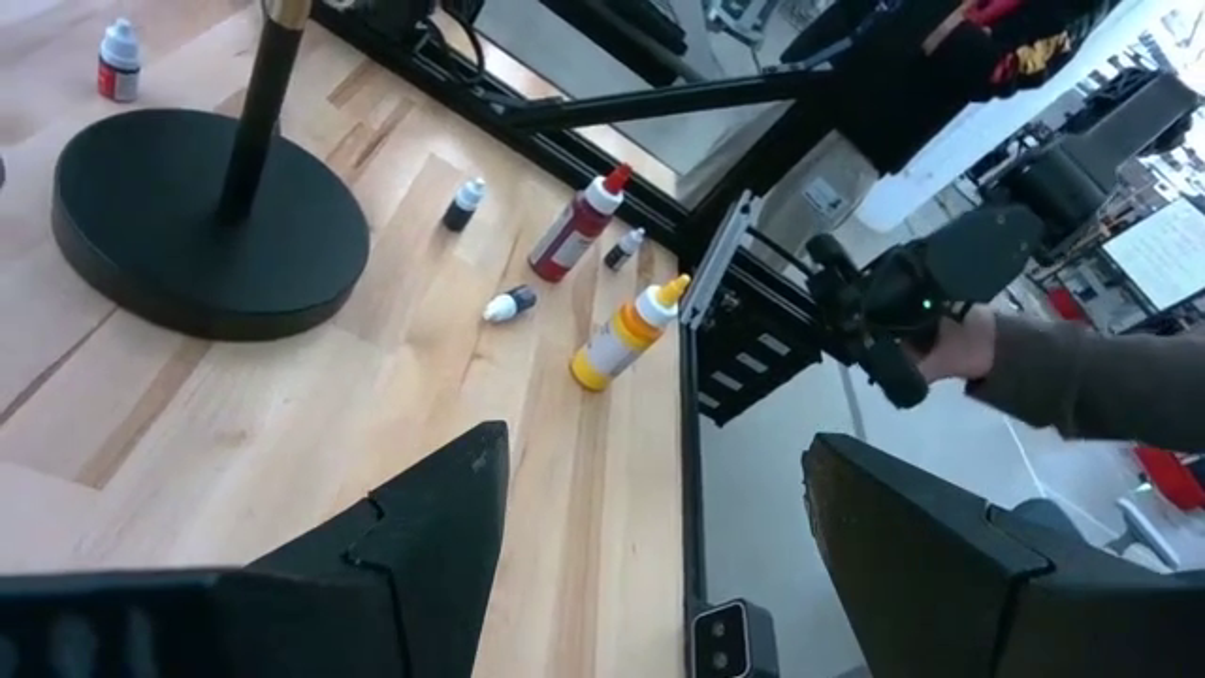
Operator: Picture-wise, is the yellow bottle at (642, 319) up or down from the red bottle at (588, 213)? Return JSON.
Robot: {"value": "down"}
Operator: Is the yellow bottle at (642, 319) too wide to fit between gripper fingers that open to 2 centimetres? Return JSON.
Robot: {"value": true}
